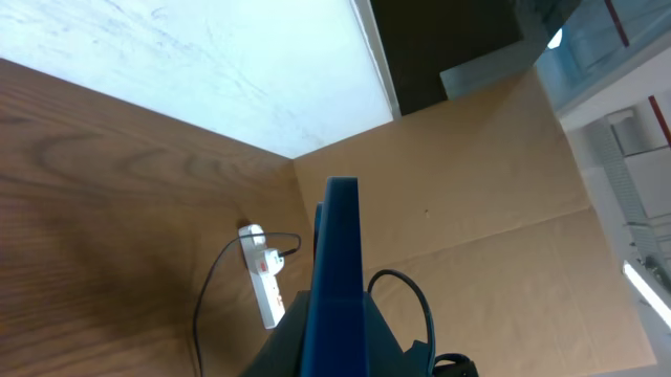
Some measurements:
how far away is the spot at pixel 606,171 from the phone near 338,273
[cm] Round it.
The spot at pixel 606,171 lies at a distance from the phone near 338,273 of about 398 centimeters.

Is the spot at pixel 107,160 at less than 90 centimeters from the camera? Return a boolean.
True

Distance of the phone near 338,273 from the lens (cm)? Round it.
Relative to the camera, the phone near 338,273 sits at a depth of 8 centimeters.

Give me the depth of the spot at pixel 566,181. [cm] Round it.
The camera is separated from the spot at pixel 566,181 by 90 centimeters.

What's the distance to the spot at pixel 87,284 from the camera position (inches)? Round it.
Along the camera's viewing axis, the spot at pixel 87,284 is 14 inches out.

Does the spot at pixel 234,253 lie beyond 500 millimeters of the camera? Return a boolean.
True

